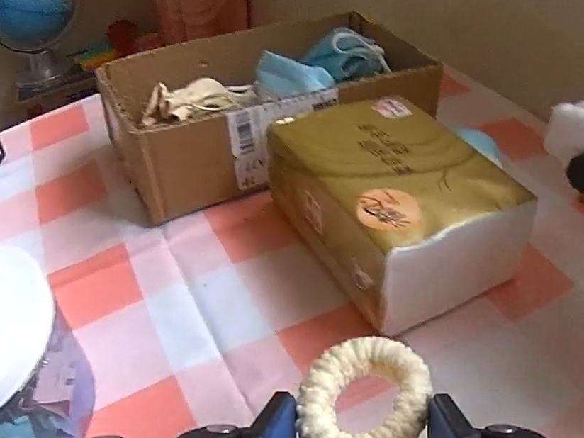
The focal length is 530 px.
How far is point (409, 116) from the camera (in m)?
0.31
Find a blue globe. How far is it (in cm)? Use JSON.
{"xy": [33, 6], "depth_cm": 77.7}
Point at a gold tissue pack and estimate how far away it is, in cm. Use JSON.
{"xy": [398, 201], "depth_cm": 24.6}
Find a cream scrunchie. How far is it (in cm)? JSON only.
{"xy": [366, 407], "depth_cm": 23.7}
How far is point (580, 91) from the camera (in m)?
0.40
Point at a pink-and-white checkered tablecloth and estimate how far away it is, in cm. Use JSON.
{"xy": [512, 343], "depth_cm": 26.5}
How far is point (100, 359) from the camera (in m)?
0.25
